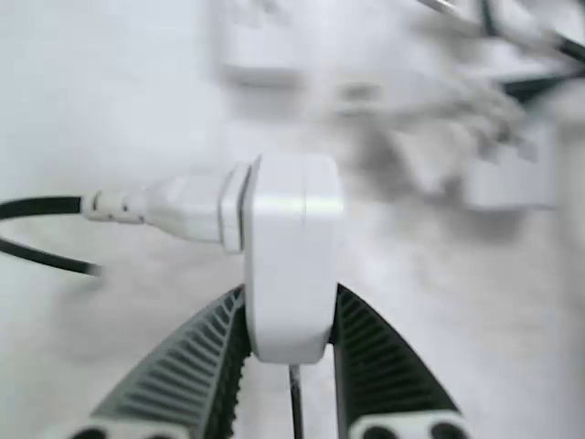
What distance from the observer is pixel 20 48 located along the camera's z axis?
6.64 inches

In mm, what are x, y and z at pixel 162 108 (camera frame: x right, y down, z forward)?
(-47, -41, 162)

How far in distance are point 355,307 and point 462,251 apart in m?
0.065

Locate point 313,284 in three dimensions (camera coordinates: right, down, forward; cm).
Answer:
(0.8, 1.7, 10.1)

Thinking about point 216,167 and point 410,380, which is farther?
point 216,167

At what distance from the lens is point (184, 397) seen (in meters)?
0.084

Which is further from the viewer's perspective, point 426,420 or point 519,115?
point 519,115

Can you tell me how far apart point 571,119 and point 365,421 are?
127mm

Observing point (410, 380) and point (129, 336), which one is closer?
point (410, 380)

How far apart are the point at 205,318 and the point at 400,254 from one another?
0.271 feet

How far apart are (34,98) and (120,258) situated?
75mm

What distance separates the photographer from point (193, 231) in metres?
0.105

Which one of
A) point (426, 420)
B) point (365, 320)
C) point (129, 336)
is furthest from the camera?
point (129, 336)

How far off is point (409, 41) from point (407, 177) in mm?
47

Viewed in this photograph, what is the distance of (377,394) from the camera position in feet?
0.274

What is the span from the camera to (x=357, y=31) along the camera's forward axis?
0.481 feet

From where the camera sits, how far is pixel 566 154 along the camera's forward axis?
144mm

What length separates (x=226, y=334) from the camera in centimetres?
10.2

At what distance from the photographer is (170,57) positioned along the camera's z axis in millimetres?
157

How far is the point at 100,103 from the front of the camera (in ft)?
0.548

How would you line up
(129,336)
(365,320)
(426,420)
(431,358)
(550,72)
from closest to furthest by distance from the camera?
(426,420) → (365,320) → (550,72) → (431,358) → (129,336)

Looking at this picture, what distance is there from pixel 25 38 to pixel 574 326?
23.9 cm

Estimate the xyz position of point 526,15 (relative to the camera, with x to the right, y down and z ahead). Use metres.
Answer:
(0.080, -0.065, 0.136)
